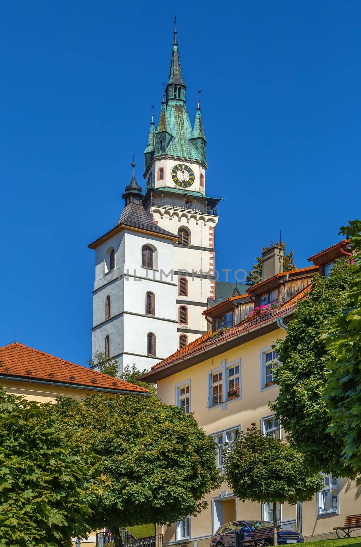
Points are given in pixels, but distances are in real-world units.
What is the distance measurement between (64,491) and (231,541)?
44.0 feet

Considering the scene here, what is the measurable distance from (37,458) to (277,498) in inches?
510

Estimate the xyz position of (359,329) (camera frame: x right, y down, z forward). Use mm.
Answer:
(2802, 868, 14961)

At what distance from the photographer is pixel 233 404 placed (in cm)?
4003

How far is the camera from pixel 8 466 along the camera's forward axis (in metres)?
18.0

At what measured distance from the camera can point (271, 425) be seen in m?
37.3

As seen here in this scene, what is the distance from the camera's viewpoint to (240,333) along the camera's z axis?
129 ft

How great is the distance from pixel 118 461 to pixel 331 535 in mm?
8254

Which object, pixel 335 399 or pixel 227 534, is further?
pixel 227 534

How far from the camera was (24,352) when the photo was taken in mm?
37781

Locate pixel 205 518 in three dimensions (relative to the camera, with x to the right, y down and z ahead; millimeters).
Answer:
(1072, 10308, 40281)

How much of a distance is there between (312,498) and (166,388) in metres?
13.9

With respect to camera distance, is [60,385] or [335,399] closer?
[335,399]

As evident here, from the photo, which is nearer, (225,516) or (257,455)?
(257,455)

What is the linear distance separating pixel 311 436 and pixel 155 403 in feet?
31.1

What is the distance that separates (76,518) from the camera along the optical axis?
18.7 m

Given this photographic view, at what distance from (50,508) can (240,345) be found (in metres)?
22.7

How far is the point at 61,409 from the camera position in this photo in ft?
104

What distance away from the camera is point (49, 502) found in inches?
719

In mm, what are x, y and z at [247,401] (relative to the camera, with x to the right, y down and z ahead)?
(2730, 5243, 39094)

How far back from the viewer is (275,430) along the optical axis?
36688 millimetres

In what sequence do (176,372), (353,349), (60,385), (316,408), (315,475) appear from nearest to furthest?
(353,349) → (316,408) → (315,475) → (60,385) → (176,372)

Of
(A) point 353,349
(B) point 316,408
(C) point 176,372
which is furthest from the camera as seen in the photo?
(C) point 176,372
